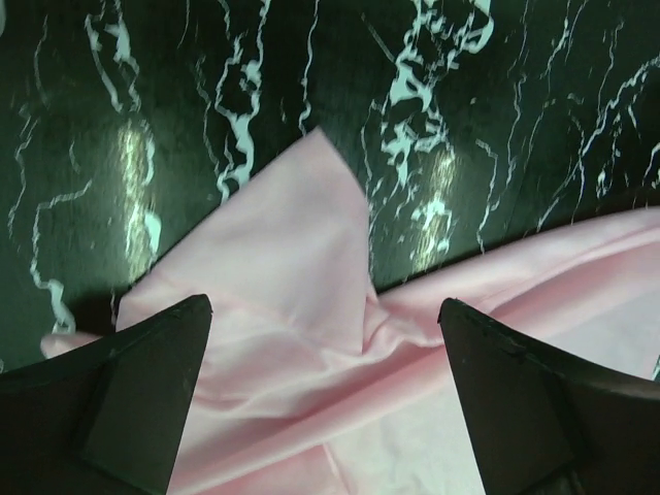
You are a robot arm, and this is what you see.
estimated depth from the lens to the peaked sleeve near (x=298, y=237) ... 252mm.
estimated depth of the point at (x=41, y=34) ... 192mm.
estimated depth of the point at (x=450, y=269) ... 294mm.
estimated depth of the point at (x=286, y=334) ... 276mm.
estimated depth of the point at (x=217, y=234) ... 248mm.
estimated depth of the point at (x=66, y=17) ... 191mm.
